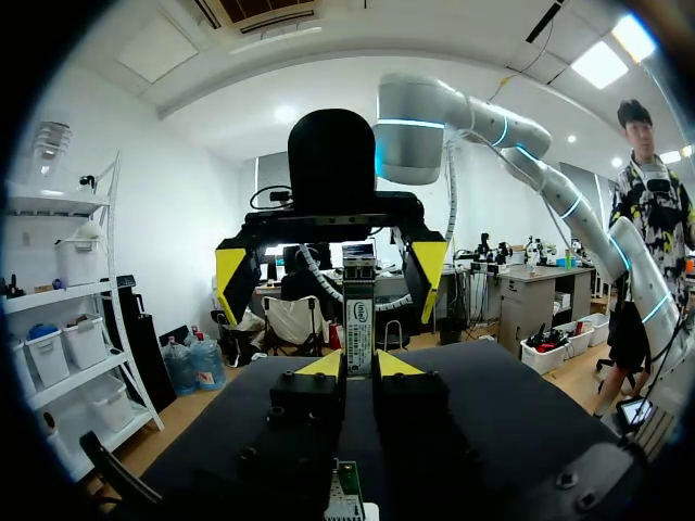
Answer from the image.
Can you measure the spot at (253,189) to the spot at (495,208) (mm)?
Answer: 3559 millimeters
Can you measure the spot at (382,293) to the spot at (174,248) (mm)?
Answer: 2475 millimeters
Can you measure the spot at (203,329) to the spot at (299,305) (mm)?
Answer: 1484 millimeters
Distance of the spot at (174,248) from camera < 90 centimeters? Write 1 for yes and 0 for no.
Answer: 0
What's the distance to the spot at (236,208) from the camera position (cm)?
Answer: 303.0 centimeters
